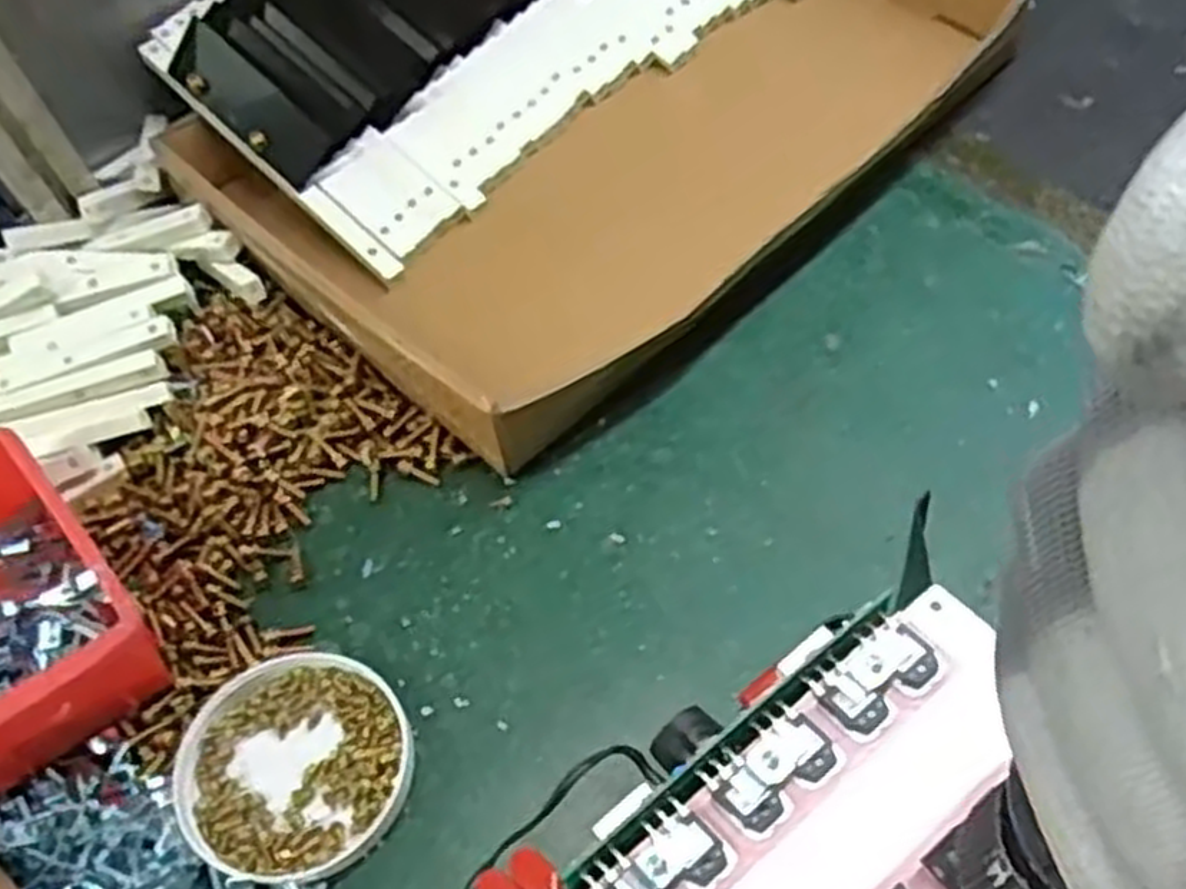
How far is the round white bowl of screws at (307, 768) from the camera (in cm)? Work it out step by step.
Edges: (172, 770), (414, 770)
Actual span ≈ 10.7 cm
Span in the image = 414 - 172 = 242 px
Focal length ≈ 1040 px
Distance from the camera = focal length × actual span / span in the image = 1040 × 10.7 / 242 = 46.0 cm
